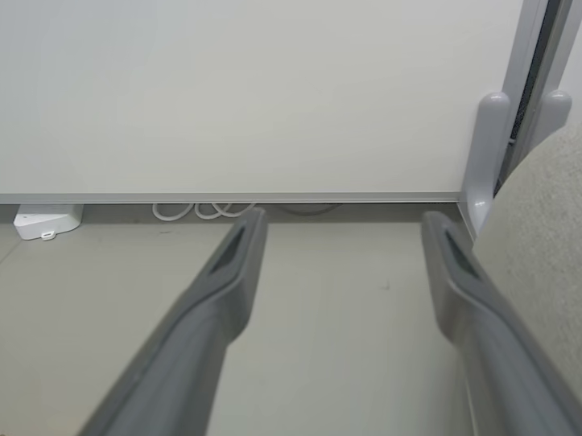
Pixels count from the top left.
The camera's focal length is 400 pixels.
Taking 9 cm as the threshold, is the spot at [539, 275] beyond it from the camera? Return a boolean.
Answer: true
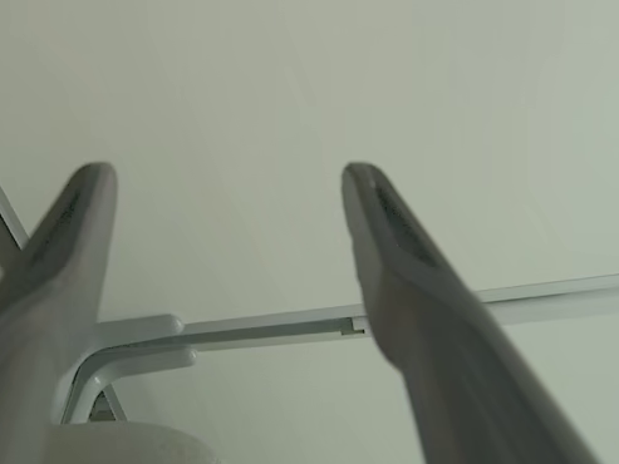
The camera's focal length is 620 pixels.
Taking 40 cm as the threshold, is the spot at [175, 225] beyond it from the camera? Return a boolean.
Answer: true
